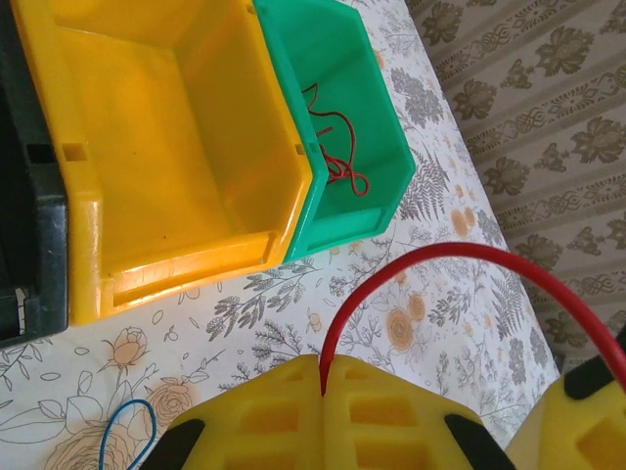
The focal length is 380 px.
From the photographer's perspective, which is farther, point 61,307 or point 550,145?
point 550,145

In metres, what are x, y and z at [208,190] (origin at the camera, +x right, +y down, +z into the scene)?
(-0.072, -0.030, 0.254)

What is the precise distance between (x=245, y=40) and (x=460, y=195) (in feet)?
1.332

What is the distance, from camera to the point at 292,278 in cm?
28.6

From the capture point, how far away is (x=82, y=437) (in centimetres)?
17.4

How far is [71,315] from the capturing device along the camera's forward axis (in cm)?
15.3

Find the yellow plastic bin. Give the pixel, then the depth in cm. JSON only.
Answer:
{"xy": [196, 264], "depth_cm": 19.1}

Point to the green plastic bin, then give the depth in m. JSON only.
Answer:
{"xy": [358, 224], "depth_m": 0.294}

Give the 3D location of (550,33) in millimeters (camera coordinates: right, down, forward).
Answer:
(338, -292, 546)

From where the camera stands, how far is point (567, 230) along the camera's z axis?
598 millimetres

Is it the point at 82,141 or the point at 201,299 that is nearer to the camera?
the point at 82,141

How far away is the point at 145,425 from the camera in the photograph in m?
0.192

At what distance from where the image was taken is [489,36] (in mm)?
597

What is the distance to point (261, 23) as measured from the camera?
222mm

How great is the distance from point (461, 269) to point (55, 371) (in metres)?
0.428

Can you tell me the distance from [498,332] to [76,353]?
480 mm

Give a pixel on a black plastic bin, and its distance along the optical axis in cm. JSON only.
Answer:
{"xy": [30, 245], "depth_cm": 13.4}

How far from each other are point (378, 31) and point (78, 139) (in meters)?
0.473

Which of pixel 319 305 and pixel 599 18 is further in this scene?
pixel 599 18

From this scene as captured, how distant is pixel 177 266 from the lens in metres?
0.182
